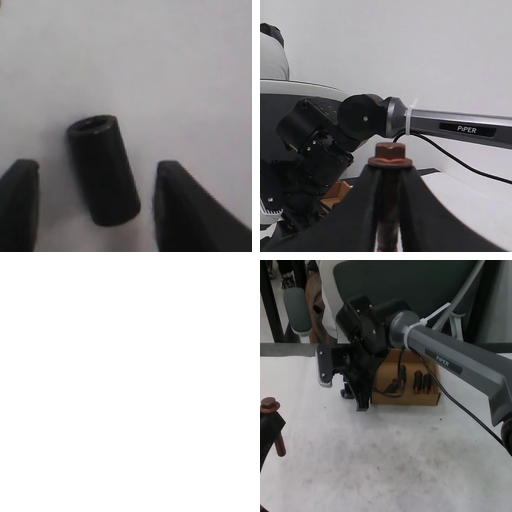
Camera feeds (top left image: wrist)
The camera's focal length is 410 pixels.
The actual length of the black sleeve @ x=105, y=173 is close to 3.9 centimetres.
From the viewpoint of this photo, the black sleeve @ x=105, y=173 is 14.1 centimetres away.
The estimated width of the black sleeve @ x=105, y=173 is 2.0 centimetres.
